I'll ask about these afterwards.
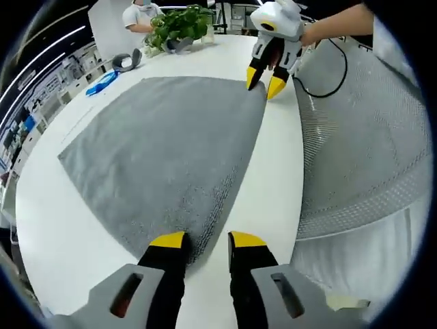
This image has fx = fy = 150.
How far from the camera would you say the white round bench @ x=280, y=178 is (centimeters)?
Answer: The white round bench @ x=280, y=178 sits about 15.2 cm away.
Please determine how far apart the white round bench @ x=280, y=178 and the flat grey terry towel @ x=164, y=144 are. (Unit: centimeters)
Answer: Roughly 15.3 cm.
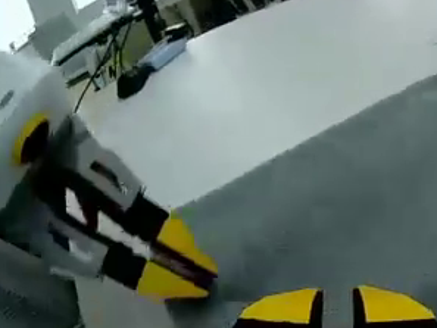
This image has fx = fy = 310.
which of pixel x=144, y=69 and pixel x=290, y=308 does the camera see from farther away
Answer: Pixel x=144, y=69.
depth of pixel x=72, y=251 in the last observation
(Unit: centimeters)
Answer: About 15.9 cm.
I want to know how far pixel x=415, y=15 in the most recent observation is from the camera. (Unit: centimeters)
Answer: Somewhere near 45.5 cm.
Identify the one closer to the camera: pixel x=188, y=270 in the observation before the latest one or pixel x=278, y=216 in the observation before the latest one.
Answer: Closer: pixel x=188, y=270 in the observation before the latest one
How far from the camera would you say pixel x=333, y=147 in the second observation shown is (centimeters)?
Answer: It's 27.4 cm away.
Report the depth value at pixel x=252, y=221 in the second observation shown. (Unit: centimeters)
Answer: Looks like 24.8 cm.
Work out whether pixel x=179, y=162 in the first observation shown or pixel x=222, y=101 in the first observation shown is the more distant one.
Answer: The farther one is pixel x=222, y=101 in the first observation shown.
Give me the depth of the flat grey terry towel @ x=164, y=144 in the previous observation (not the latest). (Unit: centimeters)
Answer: 18.7 cm or so.
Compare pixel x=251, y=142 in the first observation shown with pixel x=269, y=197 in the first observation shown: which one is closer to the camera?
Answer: Pixel x=269, y=197 in the first observation shown, by the look of it.
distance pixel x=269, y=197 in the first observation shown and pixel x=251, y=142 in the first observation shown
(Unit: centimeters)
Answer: Looks like 7.6 cm.
